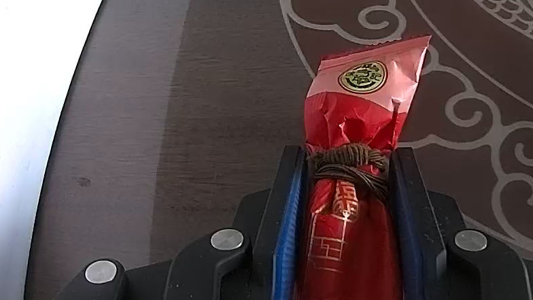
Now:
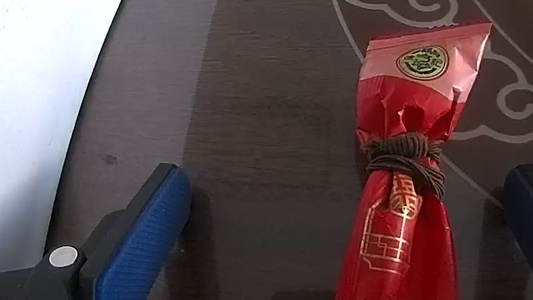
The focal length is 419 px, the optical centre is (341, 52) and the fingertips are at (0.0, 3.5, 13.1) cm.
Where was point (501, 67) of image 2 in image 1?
[448, 78]
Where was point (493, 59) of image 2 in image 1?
[440, 71]
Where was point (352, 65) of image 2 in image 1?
[304, 84]
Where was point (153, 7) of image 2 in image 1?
[120, 36]
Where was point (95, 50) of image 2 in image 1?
[67, 79]
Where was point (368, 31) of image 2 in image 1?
[320, 51]
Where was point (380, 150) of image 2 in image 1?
[324, 160]
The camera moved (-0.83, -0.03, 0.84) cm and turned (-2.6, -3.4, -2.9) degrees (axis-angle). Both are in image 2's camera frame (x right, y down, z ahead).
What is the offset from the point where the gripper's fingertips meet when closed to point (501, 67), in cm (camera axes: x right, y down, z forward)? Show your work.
Match in image 1: (448, 78)
Lens distortion: too large to triangulate
Depth ≈ 14.0 cm
Right of the camera ≈ 5.7 cm
Down from the camera ≈ 0.5 cm
From the fingertips = (right, down, depth) − fingertips = (5.7, 0.5, 14.0) − (0.0, 3.5, 13.1) = (5.7, -3.0, 0.9) cm
Between the fingers? no
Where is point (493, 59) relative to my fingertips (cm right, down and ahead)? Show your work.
Match in image 1: (440, 71)
Lens distortion: too large to triangulate
Depth ≈ 14.2 cm
Right of the camera ≈ 5.4 cm
Down from the camera ≈ 0.2 cm
From the fingertips = (right, down, depth) − fingertips = (5.4, 0.2, 14.2) − (0.0, 3.5, 13.1) = (5.4, -3.3, 1.1) cm
Between the fingers? no
